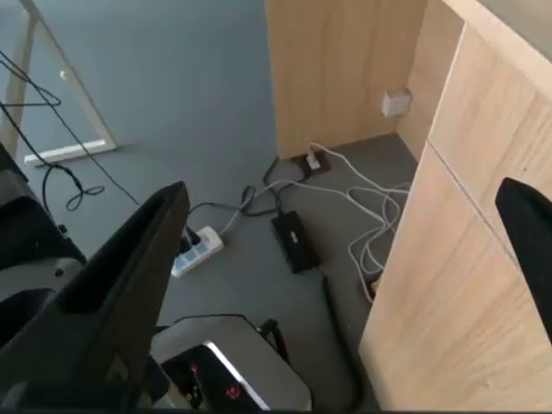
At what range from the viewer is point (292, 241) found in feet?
4.01

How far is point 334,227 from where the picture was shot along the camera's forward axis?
1.23 m

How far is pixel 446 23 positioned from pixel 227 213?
854 millimetres

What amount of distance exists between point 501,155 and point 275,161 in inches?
44.87

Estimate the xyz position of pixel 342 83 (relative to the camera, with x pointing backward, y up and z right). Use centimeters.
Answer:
(-128.7, 39.9, 22.0)

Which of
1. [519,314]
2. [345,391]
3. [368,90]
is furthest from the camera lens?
[368,90]

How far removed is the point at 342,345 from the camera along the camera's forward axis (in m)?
1.05

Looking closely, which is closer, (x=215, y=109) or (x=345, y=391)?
(x=345, y=391)

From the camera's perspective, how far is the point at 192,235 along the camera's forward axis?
4.301 feet

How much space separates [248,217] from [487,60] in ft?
3.60

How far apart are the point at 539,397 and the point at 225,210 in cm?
110.9

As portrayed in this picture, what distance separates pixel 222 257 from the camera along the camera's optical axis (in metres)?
1.28

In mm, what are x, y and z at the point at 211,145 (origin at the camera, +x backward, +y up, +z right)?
(-1499, 221, -228)

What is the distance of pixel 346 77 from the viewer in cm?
126.6

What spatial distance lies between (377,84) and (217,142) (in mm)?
607

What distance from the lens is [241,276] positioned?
1225 mm

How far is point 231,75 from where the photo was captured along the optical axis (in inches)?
66.27

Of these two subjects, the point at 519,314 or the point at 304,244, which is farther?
the point at 304,244

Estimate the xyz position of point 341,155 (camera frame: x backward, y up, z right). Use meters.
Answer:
(-1.370, 0.175, 0.230)

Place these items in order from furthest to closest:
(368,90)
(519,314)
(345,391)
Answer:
1. (368,90)
2. (345,391)
3. (519,314)

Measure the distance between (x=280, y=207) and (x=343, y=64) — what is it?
49.2 cm

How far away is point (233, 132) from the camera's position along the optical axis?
4.942 feet

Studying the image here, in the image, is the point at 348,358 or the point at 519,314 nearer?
the point at 519,314
